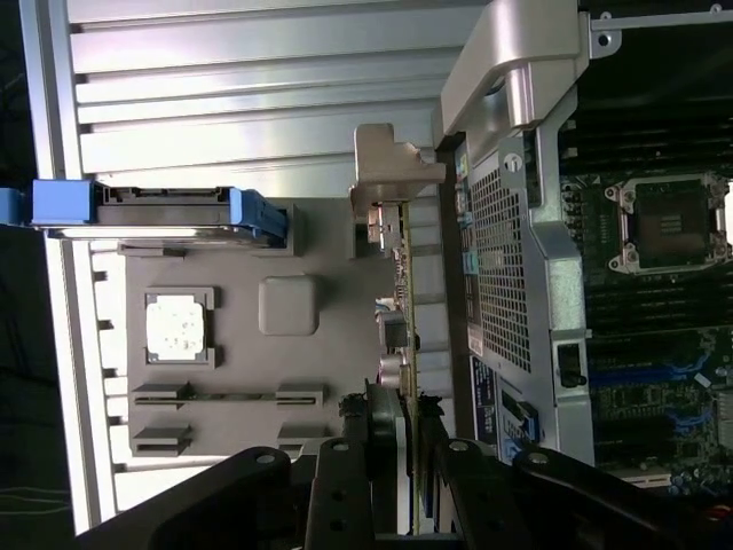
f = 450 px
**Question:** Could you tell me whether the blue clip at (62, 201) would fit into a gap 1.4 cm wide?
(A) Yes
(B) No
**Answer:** (B) No

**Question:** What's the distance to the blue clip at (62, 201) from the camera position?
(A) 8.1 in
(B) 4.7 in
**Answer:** (A) 8.1 in

